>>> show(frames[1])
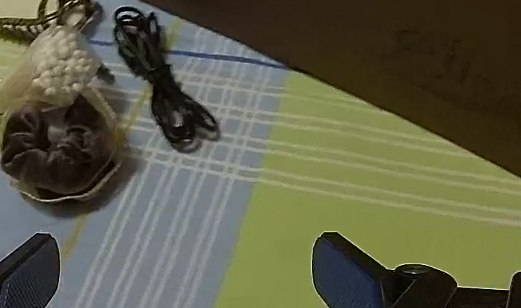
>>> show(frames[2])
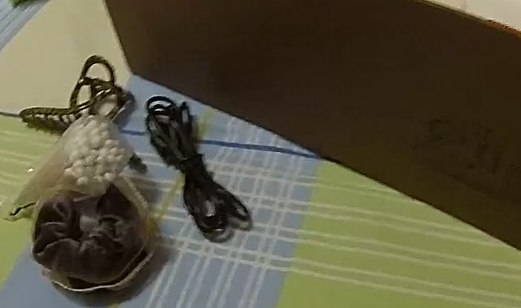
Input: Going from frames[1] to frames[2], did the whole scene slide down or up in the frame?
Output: down
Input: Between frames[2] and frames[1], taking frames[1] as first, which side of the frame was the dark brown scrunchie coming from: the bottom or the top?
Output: the top
